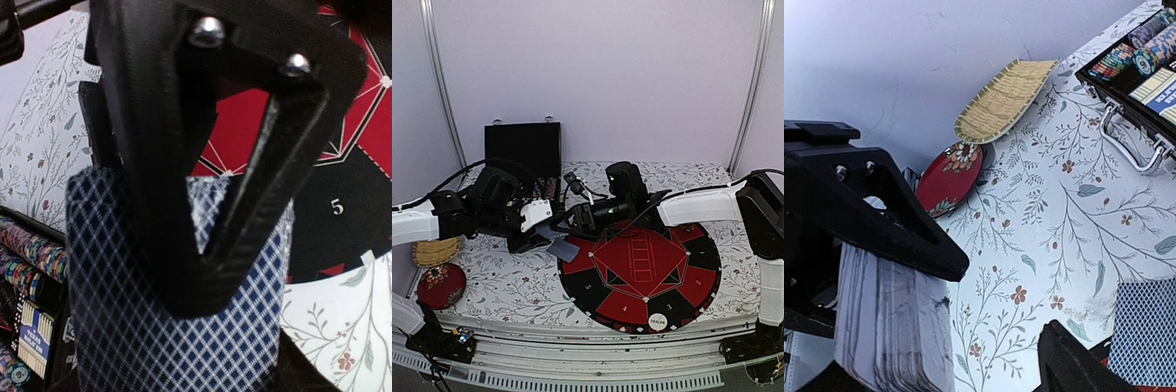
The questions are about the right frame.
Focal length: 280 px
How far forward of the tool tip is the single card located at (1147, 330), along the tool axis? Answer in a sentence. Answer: It's 4.1 cm.
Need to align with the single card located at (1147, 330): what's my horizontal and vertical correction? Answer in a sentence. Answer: Jog 14.5 cm to the right and 7.9 cm down.
